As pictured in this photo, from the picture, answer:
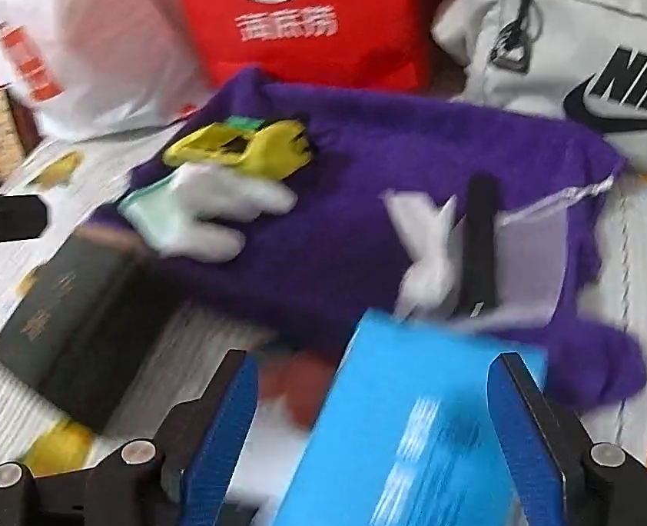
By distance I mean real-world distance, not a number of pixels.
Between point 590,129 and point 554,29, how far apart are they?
78mm

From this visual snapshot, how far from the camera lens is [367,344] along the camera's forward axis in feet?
0.686

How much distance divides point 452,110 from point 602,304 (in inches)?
7.51

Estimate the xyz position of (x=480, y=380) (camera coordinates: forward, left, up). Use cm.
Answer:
(18.3, -6.4, -4.9)

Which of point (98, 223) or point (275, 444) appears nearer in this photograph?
point (275, 444)

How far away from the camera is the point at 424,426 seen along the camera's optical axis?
0.176 meters

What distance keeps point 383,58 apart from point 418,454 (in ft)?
1.089

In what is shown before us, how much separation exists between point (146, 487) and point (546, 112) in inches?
13.98

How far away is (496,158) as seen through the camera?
13.36 inches

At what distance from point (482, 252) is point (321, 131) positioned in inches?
7.95

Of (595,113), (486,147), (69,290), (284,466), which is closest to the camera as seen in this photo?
(284,466)

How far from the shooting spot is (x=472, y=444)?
0.166 meters

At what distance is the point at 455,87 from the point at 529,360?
1.067 feet

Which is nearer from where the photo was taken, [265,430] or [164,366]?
[265,430]

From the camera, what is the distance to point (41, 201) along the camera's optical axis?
18.0cm

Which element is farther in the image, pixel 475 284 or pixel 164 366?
pixel 164 366

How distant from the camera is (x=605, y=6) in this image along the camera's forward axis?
0.251 metres

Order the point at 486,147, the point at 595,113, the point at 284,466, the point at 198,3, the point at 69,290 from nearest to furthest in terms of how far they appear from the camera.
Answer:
the point at 284,466
the point at 69,290
the point at 595,113
the point at 486,147
the point at 198,3

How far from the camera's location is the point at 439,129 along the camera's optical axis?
36.3 cm

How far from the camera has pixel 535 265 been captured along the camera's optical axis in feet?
0.802

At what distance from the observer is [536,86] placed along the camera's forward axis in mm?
311

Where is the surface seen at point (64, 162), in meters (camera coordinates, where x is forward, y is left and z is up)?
(0.495, 0.312, 0.114)

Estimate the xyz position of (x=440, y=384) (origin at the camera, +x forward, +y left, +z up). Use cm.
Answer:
(18.6, -4.7, -5.0)
